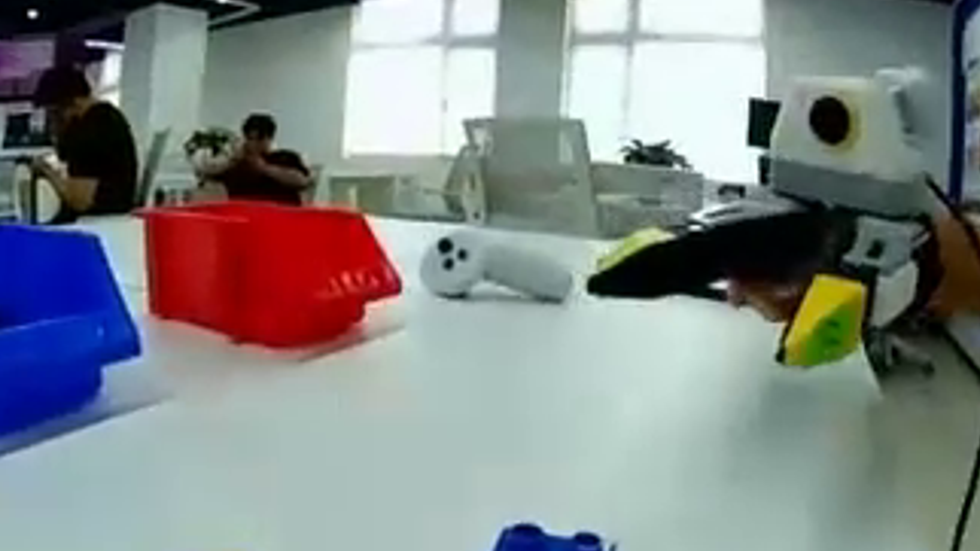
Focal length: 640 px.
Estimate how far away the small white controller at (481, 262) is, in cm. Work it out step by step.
Real size ≈ 12.5 cm
Edges: (421, 260), (564, 267)
Size in the image = sqrt((564 - 421)^2 + (267 - 260)^2) = 143 px
Depth = focal length * real size / size in the image = 640 * 12.5 / 143 = 55.9 cm
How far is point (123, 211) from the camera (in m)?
2.225
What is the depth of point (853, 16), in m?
3.922
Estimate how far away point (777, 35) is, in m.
4.221
